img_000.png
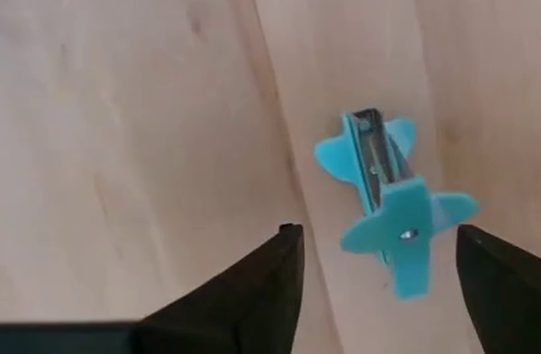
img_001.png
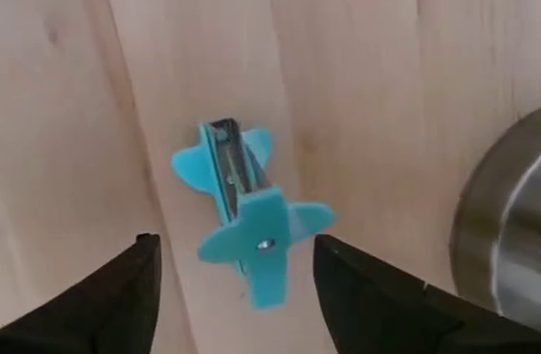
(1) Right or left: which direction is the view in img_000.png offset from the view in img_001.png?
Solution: left
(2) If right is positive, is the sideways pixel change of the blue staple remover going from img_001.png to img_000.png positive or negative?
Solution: positive
